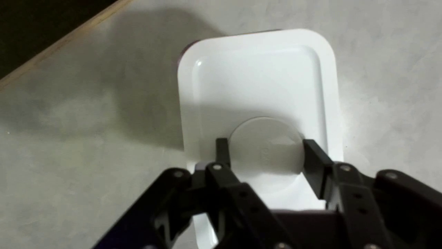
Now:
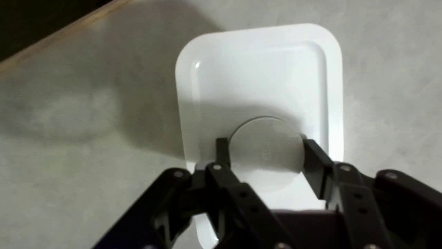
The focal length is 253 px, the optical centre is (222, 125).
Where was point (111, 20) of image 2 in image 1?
[113, 20]
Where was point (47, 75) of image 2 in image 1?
[61, 75]
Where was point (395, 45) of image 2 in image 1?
[383, 24]
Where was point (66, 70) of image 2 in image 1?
[77, 69]
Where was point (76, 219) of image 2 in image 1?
[94, 205]
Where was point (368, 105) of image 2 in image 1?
[360, 84]
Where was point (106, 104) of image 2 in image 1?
[115, 98]
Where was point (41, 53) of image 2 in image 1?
[55, 55]
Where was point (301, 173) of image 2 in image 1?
moved
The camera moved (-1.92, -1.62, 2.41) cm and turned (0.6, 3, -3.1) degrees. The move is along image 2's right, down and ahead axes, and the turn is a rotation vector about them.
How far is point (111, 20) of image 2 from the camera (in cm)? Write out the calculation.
Match in image 1: (113, 20)
Lens distortion: small
With the camera's turn undone = (113, 20) rotated by (-0.6, -3, 3.1) degrees = (103, 14)
Parallax in x = 103 - 111 = -8 px, too small to triangulate
Depth ≈ 29.9 cm
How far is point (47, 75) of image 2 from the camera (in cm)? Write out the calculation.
Match in image 1: (61, 75)
Lens distortion: small
With the camera's turn undone = (61, 75) rotated by (-0.6, -3, 3.1) degrees = (45, 67)
Parallax in y = 67 - 75 = -8 px, too small to triangulate
Depth ≈ 30.9 cm
